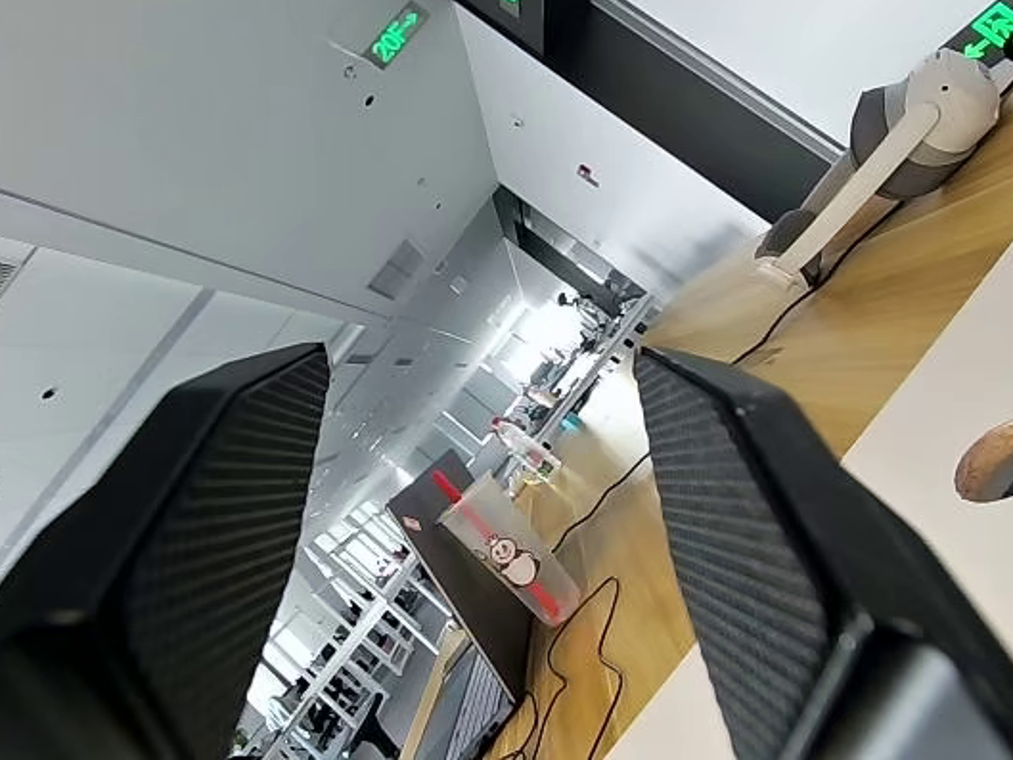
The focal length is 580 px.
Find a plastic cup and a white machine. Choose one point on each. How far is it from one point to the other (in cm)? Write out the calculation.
Plastic cup: at (487, 521), depth: about 65.7 cm
White machine: at (918, 127), depth: about 55.0 cm
Offset across the image: about 58.0 cm
Depth offset = 65.7 - 55.0 = 10.7 cm
Straight-line distance = sqrt(offset across the image^2 + depth offset^2) = sqrt(58.0^2 + 10.7^2) = 59.0 cm
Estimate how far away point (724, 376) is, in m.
0.08
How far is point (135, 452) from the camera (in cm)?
6.4
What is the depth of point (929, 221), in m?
0.55
